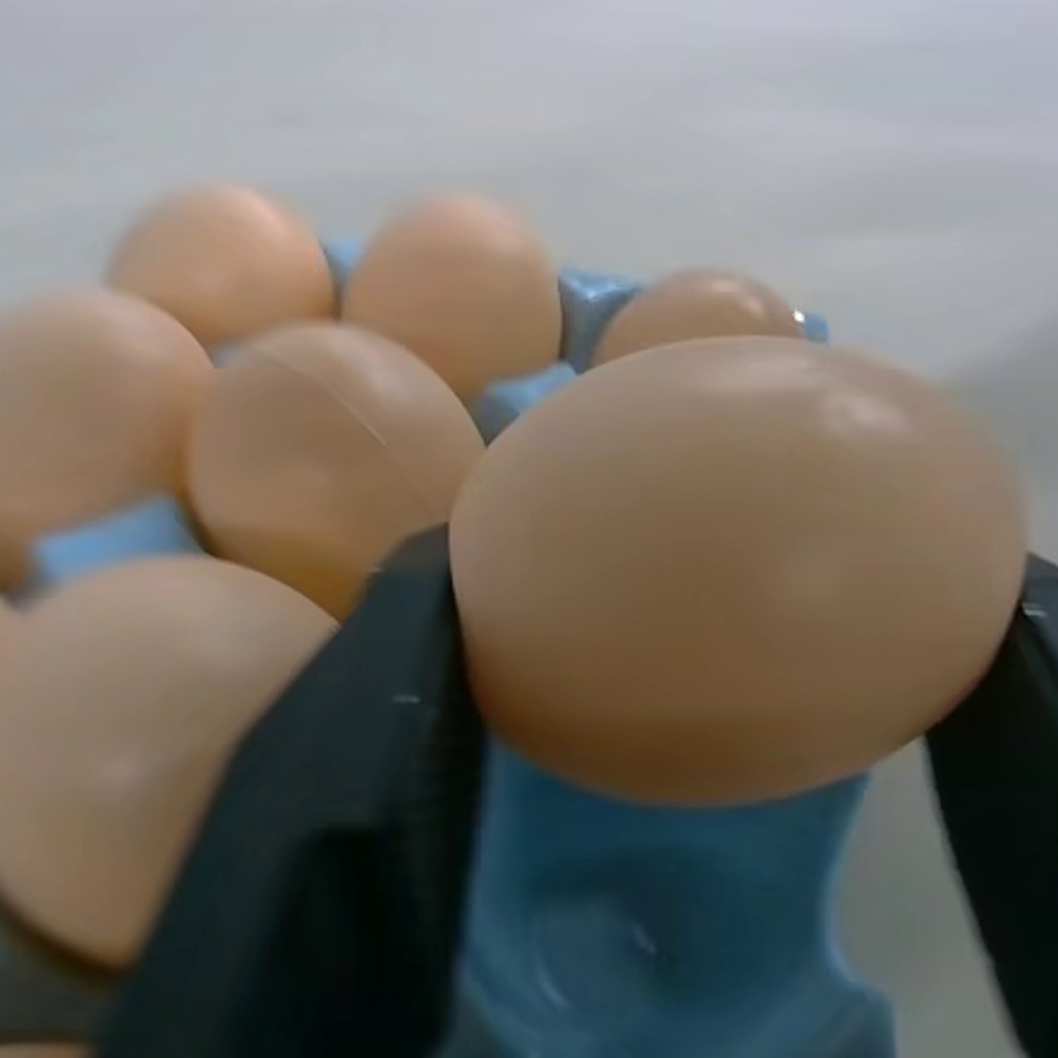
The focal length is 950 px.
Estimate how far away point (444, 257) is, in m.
0.17
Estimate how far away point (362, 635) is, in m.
0.07
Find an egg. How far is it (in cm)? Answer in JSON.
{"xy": [738, 554], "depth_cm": 7.1}
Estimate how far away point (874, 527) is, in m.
0.07
